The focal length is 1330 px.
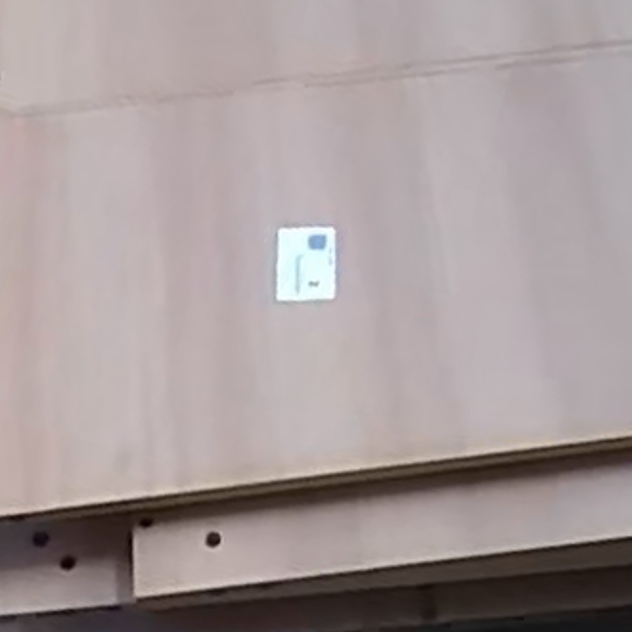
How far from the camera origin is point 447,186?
969 mm

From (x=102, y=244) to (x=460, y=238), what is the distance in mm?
252

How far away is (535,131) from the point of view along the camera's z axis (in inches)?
39.01

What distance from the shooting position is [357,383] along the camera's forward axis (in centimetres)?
87.4

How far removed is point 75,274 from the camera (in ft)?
3.076

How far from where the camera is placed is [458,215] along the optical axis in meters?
0.957

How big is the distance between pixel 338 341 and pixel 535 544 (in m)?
0.187

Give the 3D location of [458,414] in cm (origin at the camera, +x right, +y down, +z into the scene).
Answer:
(9.2, 6.4, 85.6)

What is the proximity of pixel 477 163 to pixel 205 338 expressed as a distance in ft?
0.792

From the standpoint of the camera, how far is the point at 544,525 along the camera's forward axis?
85.5 cm

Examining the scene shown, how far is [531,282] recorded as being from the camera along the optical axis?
3.030ft

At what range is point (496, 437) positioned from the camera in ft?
2.789

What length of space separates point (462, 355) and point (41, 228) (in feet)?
1.035

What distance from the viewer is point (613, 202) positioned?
0.961 meters

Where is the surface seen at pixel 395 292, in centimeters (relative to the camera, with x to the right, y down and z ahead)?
(5.5, -1.6, 92.0)

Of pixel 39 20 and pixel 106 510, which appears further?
pixel 39 20

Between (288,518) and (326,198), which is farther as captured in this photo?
(326,198)

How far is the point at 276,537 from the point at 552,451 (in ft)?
0.614

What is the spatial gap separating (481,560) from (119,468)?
0.787ft

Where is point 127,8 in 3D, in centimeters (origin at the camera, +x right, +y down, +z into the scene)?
(-14.6, -23.9, 105.3)
